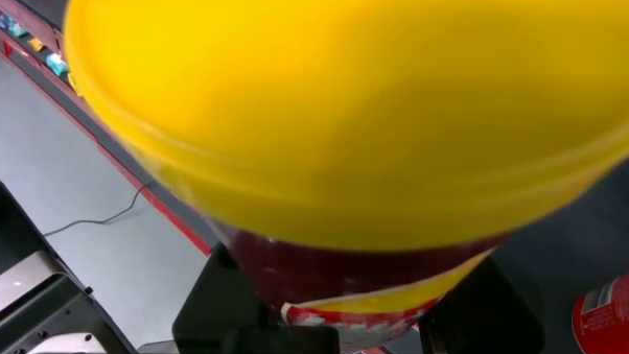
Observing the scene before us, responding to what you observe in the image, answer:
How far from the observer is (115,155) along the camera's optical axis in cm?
143.6

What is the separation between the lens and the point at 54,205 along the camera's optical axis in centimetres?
144.5

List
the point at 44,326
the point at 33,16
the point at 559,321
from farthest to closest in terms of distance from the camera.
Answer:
the point at 33,16 > the point at 44,326 > the point at 559,321

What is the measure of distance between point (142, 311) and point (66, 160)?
33.27 inches

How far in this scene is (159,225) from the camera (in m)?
1.36

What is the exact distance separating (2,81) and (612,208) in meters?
2.58

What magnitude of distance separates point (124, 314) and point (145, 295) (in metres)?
0.09

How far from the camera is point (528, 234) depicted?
269mm

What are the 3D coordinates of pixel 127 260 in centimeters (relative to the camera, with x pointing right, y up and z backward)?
(-72.2, -32.4, -130.6)

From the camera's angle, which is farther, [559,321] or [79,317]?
[79,317]

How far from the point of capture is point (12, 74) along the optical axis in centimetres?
188.4

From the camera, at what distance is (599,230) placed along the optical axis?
10.51 inches

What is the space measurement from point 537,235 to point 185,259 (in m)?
1.23

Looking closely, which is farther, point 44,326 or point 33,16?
point 33,16

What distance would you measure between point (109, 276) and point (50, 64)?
0.78 meters

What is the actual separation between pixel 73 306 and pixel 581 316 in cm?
53.8

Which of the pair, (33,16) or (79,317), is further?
(33,16)

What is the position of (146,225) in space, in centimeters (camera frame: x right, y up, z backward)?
(-67.7, -19.5, -136.7)

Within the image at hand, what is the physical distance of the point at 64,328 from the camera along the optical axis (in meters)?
0.42

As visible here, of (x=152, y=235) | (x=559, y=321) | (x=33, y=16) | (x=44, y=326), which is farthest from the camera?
(x=152, y=235)

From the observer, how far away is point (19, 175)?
60.69 inches

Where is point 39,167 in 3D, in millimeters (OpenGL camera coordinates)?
(-1270, 43, -1552)

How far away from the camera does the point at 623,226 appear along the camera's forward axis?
26.7cm
